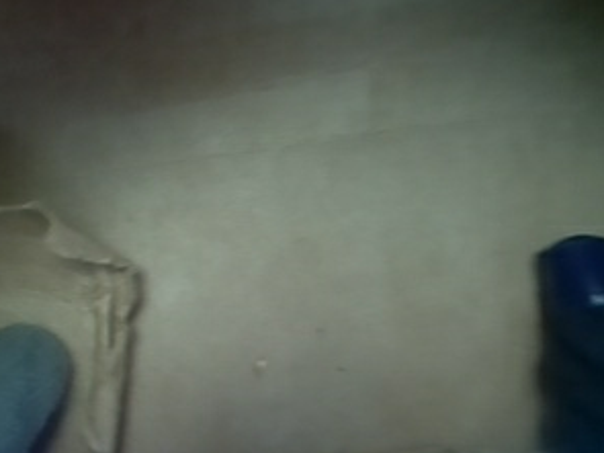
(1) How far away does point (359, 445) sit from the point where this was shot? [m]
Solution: 0.128 metres
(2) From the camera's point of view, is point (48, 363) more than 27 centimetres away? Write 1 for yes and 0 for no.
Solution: 0
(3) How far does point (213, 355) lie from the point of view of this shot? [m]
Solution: 0.127 metres
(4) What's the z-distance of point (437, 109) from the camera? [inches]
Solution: 5.2 inches
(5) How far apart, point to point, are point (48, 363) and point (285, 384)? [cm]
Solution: 4.5 centimetres
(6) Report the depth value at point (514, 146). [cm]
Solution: 13.4 centimetres
